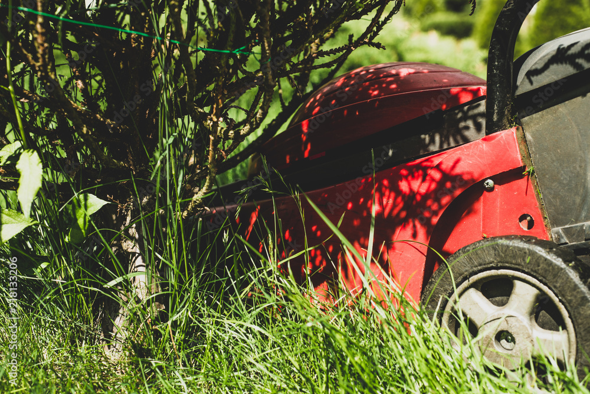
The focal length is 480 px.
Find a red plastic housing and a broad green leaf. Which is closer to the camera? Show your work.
Red plastic housing: at (398, 191), depth ≈ 66.8 cm
Broad green leaf: at (29, 179), depth ≈ 49.7 cm
Compare the depths: 49.7 < 66.8
Answer: broad green leaf
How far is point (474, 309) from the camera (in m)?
0.590
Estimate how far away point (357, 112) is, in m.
0.718
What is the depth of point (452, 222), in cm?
65.9
